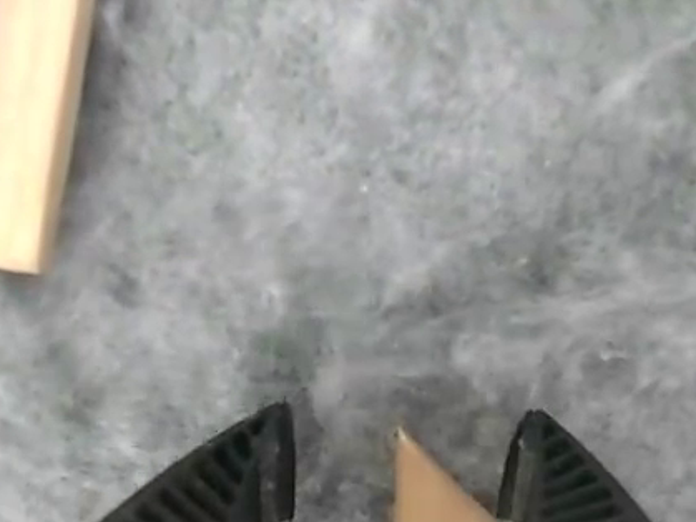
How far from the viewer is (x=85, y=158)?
0.113 metres

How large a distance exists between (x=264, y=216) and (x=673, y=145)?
6.6cm

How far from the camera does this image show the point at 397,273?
0.397 ft

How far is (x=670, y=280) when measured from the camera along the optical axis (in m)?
0.127

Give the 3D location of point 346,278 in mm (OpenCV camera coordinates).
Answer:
(0, 3, 120)

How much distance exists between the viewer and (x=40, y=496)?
120 millimetres

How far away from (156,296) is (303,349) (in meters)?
0.025

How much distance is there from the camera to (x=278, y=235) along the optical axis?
118 millimetres

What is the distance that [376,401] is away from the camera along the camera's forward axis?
0.407 feet

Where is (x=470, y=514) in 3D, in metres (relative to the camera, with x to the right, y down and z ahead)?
(0.020, 0.042, 0.123)

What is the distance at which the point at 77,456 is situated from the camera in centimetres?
11.9

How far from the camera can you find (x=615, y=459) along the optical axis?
131 millimetres

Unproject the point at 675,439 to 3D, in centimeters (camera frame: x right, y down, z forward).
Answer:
(5.7, 3.1, 13.2)

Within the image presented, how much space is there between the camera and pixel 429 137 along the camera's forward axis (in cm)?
11.8

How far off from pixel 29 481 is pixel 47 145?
0.179ft

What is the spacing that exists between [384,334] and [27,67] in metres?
0.065

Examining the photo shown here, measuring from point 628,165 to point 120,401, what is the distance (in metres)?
0.089
